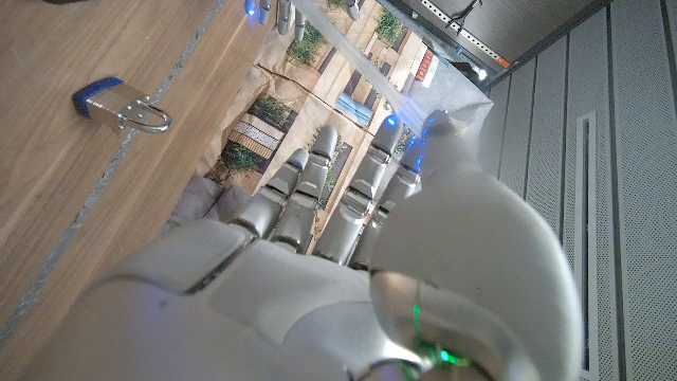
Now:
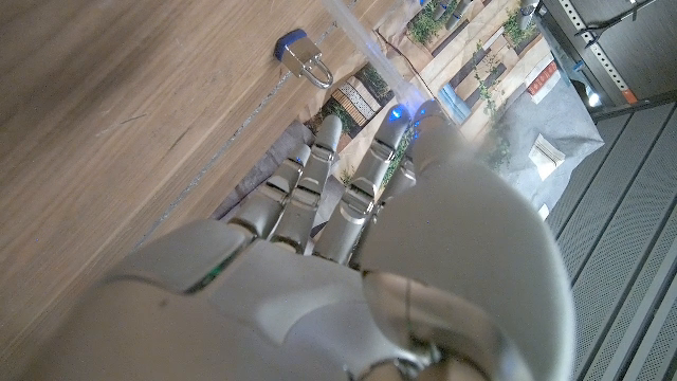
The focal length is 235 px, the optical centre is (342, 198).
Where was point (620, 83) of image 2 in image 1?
[492, 54]
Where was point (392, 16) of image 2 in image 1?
[270, 48]
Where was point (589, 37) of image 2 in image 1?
[456, 26]
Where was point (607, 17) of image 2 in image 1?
[463, 7]
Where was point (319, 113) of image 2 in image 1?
[220, 161]
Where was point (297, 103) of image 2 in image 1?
[183, 157]
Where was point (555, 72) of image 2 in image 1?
[433, 57]
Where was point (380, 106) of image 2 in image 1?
[283, 133]
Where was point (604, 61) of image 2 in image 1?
[475, 41]
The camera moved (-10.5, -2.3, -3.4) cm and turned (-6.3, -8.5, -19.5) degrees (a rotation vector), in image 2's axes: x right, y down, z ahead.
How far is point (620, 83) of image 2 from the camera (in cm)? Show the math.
In image 1: (492, 54)
Lens distortion: small, but non-square pixels can throw off triangulation
Depth ~ 162.5 cm
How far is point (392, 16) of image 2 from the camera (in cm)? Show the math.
In image 1: (270, 48)
Lens distortion: small, but non-square pixels can throw off triangulation
Depth ~ 72.4 cm
